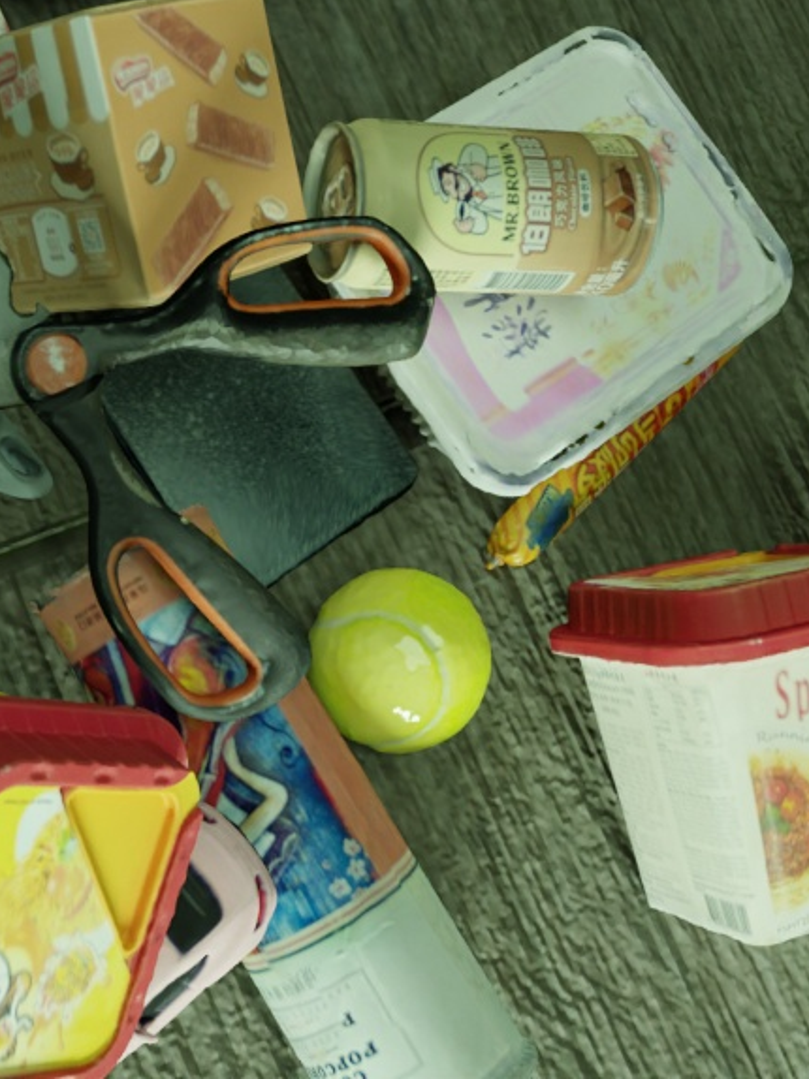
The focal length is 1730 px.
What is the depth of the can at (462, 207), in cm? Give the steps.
Edge pixels: (307, 205), (659, 205)
True span ≈ 12.3 cm
Span in pixels = 659 − 307 = 352 px
Depth = focal length × true span ÷ span in pixels = 1730 × 12.3 ÷ 352 = 60.5 cm
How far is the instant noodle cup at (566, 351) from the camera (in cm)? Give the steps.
Edge pixels: (389, 373), (711, 137)
True span ≈ 15.6 cm
Span in pixels = √((711 − 389)² + (373 − 137)²) = 399 px
Depth = focal length × true span ÷ span in pixels = 1730 × 15.6 ÷ 399 = 67.6 cm
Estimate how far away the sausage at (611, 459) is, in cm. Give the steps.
Edge pixels: (735, 346), (513, 568)
True span ≈ 12.5 cm
Span in pixels = √((735 − 513)² + (568 − 346)²) = 314 px
Depth = focal length × true span ÷ span in pixels = 1730 × 12.5 ÷ 314 = 68.9 cm
